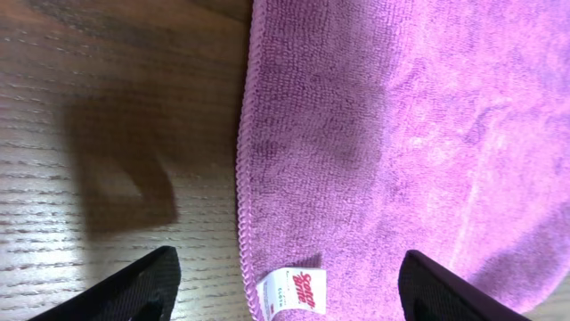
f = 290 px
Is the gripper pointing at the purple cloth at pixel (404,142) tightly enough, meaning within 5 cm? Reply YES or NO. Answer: NO
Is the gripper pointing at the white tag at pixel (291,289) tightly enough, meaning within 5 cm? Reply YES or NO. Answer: YES
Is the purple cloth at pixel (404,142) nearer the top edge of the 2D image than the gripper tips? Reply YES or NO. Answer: YES.
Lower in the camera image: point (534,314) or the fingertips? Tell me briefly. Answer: In the camera image, point (534,314) appears lower than the fingertips.
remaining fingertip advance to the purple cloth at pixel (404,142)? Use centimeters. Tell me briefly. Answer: About 6.7 cm along the axis.
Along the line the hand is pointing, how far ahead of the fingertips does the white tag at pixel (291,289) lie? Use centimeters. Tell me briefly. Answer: Around 2.0 cm to go.
